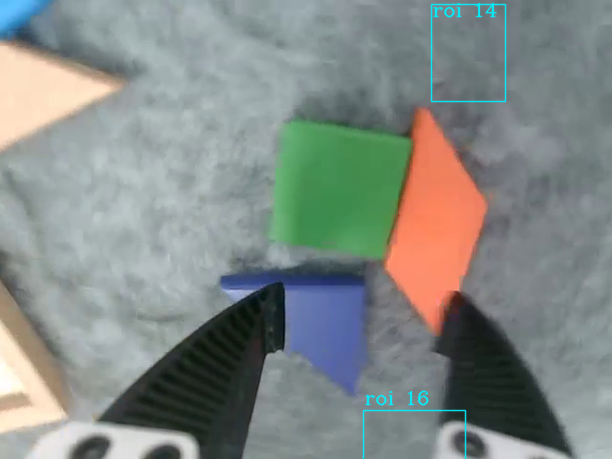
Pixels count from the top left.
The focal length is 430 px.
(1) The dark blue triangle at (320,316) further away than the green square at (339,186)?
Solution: Yep
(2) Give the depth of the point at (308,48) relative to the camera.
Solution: Roughly 120 millimetres
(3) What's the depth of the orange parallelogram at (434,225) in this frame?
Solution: Roughly 134 millimetres
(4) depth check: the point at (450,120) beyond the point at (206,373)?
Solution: Yep
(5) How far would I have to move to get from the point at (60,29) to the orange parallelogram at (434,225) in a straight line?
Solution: Roughly 122 millimetres
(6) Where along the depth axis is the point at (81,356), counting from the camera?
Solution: Roughly 169 millimetres
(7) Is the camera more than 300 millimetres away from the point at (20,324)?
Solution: Nope
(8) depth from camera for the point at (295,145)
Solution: Roughly 123 millimetres
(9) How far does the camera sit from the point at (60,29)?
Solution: Roughly 121 millimetres
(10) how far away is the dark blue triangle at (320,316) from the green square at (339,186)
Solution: Roughly 48 millimetres
